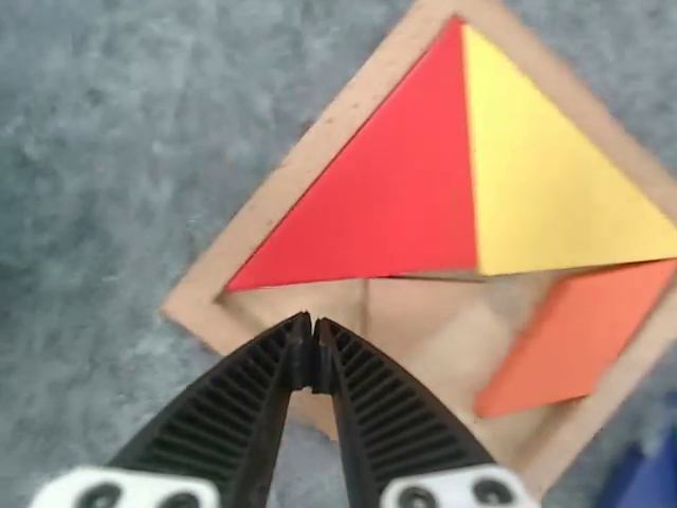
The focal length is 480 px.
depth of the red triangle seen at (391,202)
That's 13.5 centimetres.
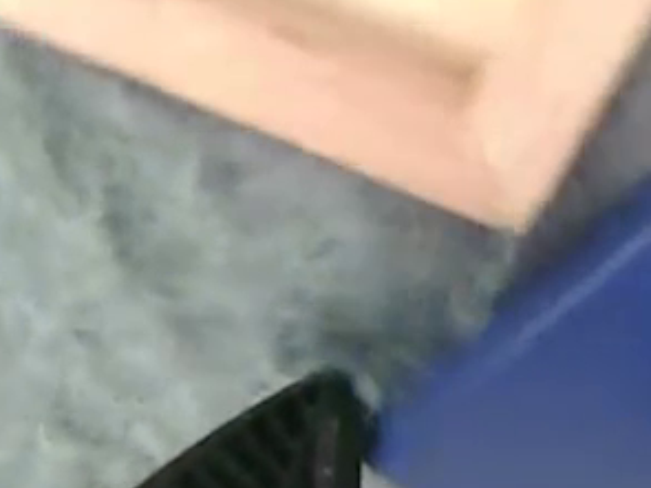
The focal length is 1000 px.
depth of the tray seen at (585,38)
That's 8.4 centimetres.
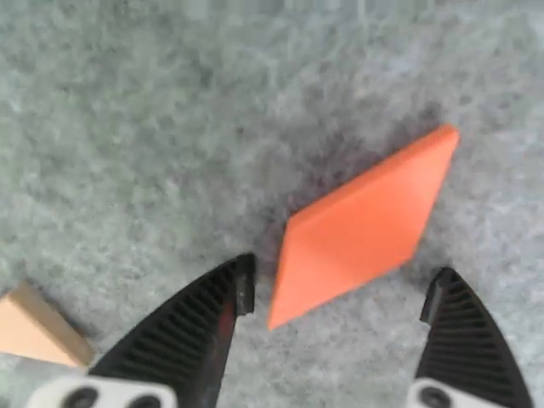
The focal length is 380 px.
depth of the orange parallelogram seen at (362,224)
That's 10.6 centimetres.
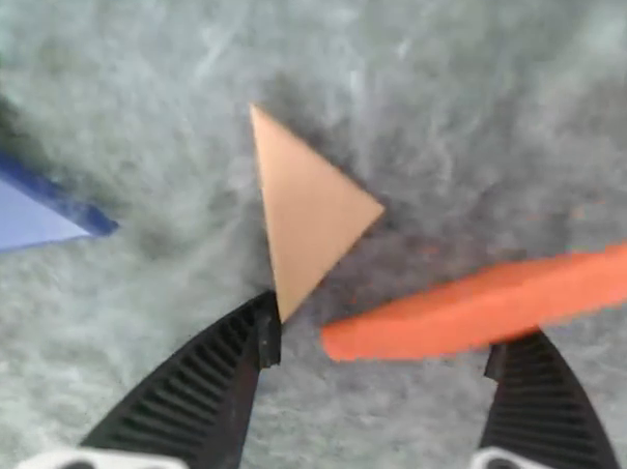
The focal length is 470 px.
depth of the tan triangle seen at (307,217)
That's 9.8 centimetres.
